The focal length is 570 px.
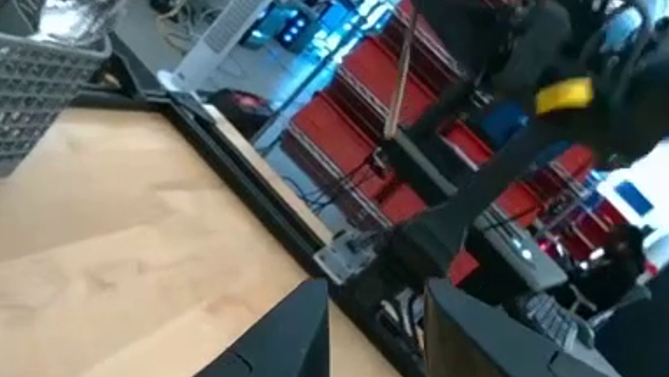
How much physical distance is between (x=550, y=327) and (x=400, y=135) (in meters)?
0.495

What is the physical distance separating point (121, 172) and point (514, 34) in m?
0.394

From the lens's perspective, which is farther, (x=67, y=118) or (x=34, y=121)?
(x=67, y=118)

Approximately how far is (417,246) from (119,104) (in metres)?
0.391

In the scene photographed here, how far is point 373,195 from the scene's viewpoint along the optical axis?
2.509 meters

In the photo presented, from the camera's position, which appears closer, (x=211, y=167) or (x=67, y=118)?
(x=67, y=118)

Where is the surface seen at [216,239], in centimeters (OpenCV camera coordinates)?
(-12.9, 5.5, 61.4)

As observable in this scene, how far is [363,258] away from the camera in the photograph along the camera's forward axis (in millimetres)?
817

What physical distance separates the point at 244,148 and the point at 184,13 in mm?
3794

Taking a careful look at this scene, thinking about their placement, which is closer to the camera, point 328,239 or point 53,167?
point 53,167

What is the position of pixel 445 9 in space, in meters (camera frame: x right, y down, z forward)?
(0.082, -0.131, 0.423)

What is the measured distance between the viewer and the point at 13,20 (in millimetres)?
366

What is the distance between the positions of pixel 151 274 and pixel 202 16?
4372mm

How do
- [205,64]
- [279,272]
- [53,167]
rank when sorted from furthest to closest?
[205,64] → [279,272] → [53,167]

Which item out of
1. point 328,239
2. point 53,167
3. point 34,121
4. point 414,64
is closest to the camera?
point 34,121

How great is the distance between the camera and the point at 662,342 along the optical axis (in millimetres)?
3575

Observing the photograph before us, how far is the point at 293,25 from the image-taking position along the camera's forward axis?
4819 millimetres

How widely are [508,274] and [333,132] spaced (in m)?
1.590

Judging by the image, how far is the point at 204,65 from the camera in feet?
10.748

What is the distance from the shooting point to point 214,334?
19.18 inches

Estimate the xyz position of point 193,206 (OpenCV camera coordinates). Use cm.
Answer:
(-15.7, 2.0, 63.2)

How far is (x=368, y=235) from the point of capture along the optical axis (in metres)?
0.878

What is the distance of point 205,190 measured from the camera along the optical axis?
68.5cm
